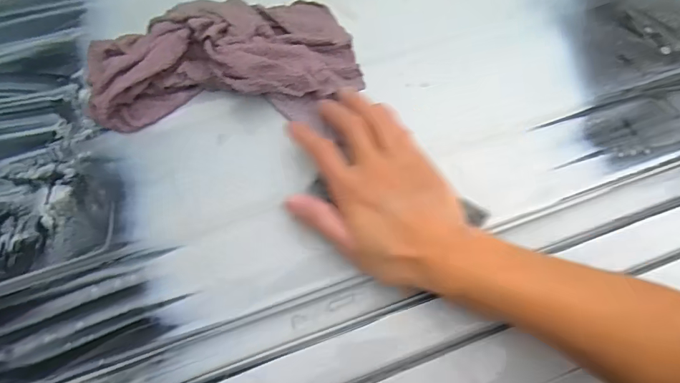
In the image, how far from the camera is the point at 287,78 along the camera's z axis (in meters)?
0.36

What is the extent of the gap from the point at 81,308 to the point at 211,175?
13.3cm

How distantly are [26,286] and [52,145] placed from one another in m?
0.12

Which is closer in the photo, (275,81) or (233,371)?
(233,371)

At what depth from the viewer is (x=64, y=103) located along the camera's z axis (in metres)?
0.38

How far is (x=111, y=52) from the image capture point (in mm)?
363

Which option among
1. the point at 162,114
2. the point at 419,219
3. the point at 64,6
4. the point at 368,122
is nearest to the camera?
the point at 419,219

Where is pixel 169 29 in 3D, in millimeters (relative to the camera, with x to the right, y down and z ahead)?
(-142, -136, 357)

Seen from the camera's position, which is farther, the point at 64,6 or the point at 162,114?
the point at 64,6

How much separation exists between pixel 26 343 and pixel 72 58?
0.25 m

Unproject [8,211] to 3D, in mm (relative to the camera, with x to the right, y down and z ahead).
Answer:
(-261, 16, 342)

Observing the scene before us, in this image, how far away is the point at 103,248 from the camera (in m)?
0.33

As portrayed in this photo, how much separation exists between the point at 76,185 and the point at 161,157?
7.4 centimetres

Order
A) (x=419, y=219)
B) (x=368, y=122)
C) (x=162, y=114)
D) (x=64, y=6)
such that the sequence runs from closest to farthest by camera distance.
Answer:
1. (x=419, y=219)
2. (x=368, y=122)
3. (x=162, y=114)
4. (x=64, y=6)

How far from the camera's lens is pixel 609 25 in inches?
15.86

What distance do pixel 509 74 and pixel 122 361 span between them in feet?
1.29

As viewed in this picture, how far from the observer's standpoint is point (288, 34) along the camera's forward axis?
0.38 metres

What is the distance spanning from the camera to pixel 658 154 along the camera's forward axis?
347mm

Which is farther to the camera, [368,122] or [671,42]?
[671,42]

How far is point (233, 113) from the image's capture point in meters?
0.37

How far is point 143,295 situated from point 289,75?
8.14 inches

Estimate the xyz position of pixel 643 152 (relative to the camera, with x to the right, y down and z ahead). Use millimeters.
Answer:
(266, -34, 347)

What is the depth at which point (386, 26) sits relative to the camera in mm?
406
